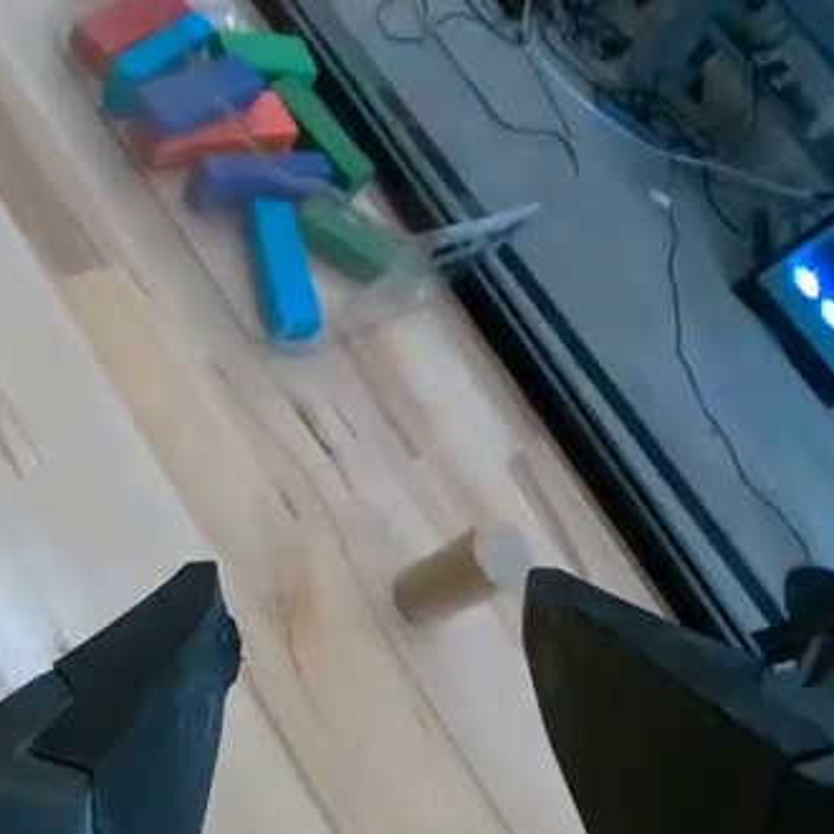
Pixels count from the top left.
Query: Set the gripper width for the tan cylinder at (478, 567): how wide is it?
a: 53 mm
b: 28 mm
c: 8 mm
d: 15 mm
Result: b
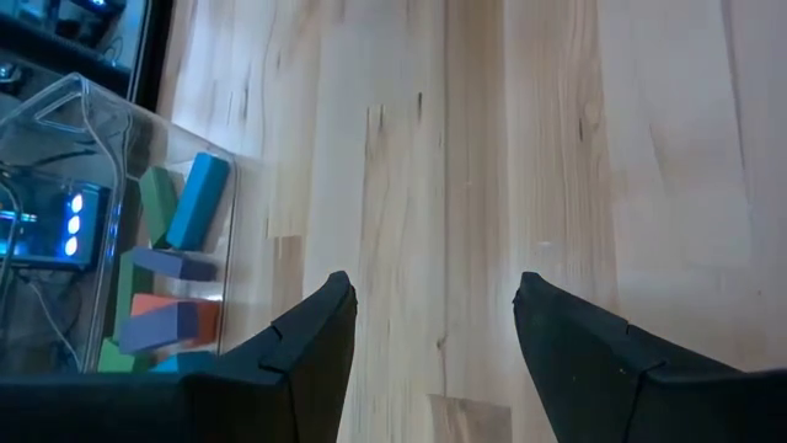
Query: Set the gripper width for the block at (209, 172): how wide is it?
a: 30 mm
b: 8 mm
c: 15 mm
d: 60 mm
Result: a
